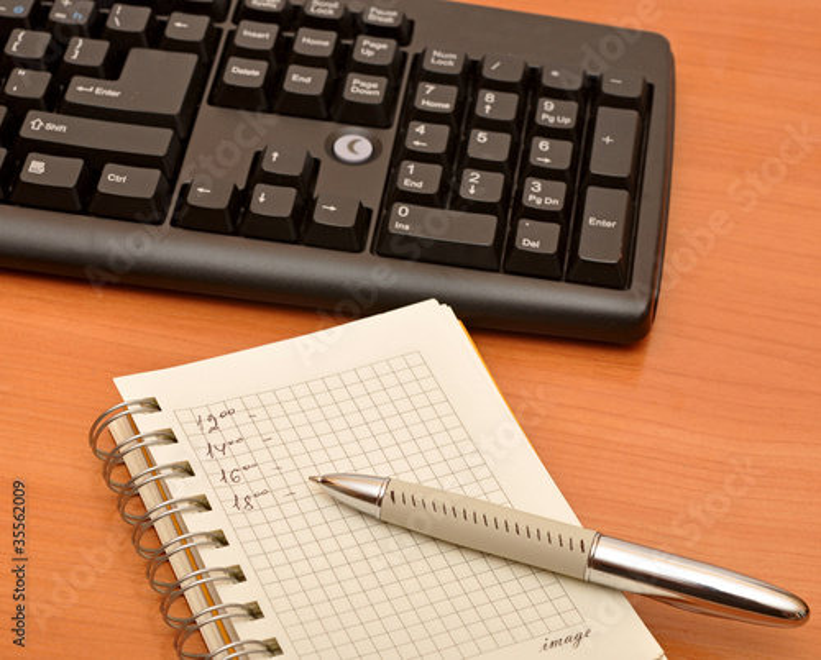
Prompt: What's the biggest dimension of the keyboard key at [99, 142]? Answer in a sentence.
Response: End to end, the keyboard key at [99, 142] spans about 4.9 centimetres.

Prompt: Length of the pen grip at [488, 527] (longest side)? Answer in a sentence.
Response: The true length of the pen grip at [488, 527], not its pixel size, is 5.7 centimetres.

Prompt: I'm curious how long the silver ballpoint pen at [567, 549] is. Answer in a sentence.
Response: Judging from the image, the silver ballpoint pen at [567, 549] is about 13.5 centimetres long.

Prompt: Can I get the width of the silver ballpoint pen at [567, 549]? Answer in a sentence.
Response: The silver ballpoint pen at [567, 549] measures 1.2 centimetres across.

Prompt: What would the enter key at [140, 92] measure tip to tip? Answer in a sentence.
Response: Measured end to end, the enter key at [140, 92] is approximately 4.1 centimetres.

